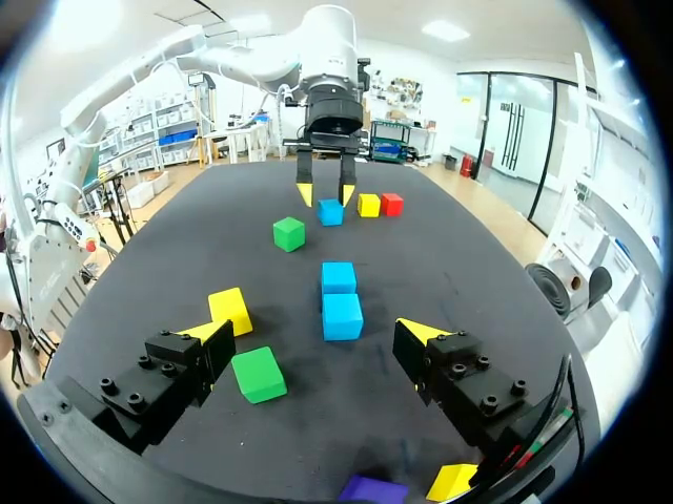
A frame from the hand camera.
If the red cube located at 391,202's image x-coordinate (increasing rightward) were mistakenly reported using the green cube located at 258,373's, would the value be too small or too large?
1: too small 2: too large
1
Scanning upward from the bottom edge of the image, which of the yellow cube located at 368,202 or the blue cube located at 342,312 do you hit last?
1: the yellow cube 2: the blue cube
1
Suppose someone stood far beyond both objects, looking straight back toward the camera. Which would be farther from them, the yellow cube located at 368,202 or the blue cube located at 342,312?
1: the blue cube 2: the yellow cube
1
